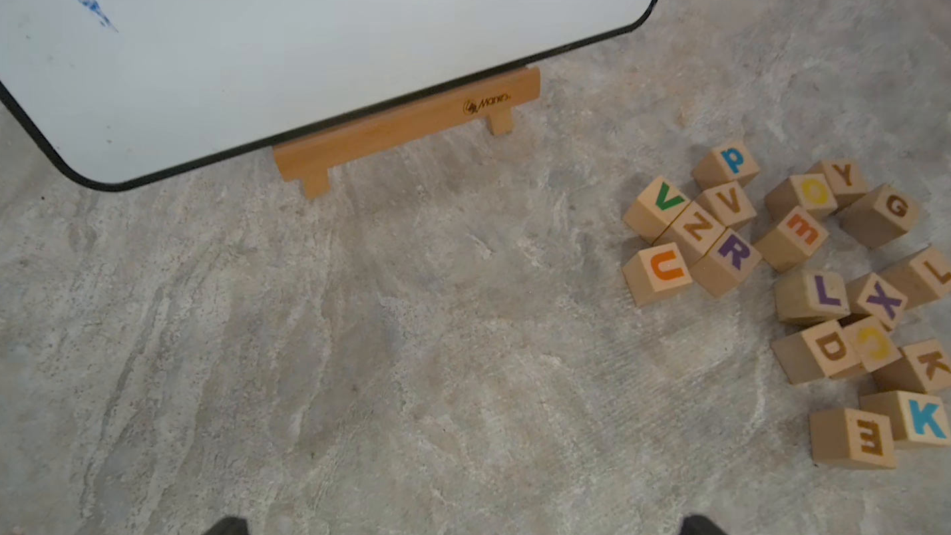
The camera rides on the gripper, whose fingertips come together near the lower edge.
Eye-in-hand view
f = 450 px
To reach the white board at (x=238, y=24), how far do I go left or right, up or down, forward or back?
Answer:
To get to the white board at (x=238, y=24): 12.6 cm to the left, 9.5 cm up and 21.8 cm forward.
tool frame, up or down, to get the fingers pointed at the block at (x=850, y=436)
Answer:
In the gripper's frame, pointing straight at the block at (x=850, y=436) requires the gripper to move down.
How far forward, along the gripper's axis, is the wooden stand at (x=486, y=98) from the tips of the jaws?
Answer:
That'd be 27.1 cm.
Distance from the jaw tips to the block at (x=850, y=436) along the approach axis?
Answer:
Approx. 14.2 cm.
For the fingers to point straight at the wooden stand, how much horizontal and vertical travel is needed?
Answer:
Move 1.4 cm to the right and 5.3 cm up to align with the wooden stand.
